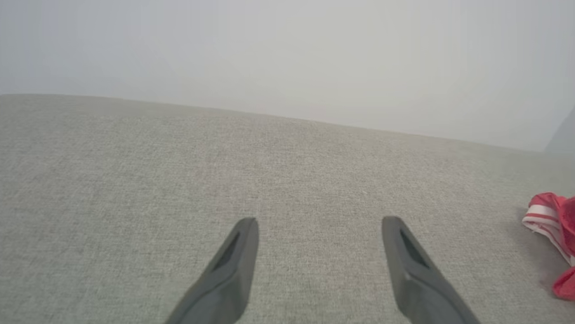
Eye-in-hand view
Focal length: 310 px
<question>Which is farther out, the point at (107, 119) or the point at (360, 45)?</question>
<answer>It would be the point at (360, 45).</answer>
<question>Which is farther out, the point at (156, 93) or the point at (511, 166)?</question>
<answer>It would be the point at (156, 93).</answer>
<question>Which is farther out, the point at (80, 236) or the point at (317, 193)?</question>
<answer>It would be the point at (317, 193).</answer>
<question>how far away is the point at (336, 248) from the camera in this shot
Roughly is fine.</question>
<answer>211mm or so.</answer>
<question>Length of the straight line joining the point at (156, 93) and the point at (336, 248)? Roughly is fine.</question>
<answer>Best guess: 485mm.</answer>
